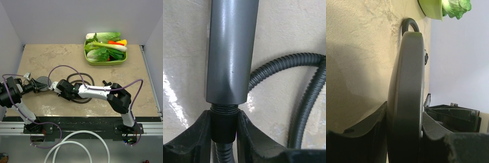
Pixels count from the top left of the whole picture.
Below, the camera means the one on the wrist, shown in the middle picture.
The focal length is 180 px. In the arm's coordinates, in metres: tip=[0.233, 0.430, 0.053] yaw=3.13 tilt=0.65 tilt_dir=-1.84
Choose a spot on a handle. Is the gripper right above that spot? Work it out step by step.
Handle: at (231, 40)
Where the gripper would land: (224, 113)
Offset right in the image: about 0.000 m
Offset up in the image: about 0.059 m
Image right, in the arm's axes = (cos(yaw), sin(yaw)) = (cos(3.13), sin(3.13)) = (-1.000, 0.012)
Image up, in the arm's axes = (-sin(yaw), cos(yaw)) = (-0.012, -1.000)
Move = offset right * image right + offset up * image up = 0.000 * (-1.000, 0.012) + 0.059 * (-0.012, -1.000) = (-0.001, -0.059) m
New position = tip + move = (0.233, 0.430) + (-0.001, -0.059) = (0.232, 0.371) m
Distance to move = sqrt((-0.001)^2 + (-0.059)^2) = 0.059 m
Lined up (within 0.02 m)? 0.059 >= 0.02, so no
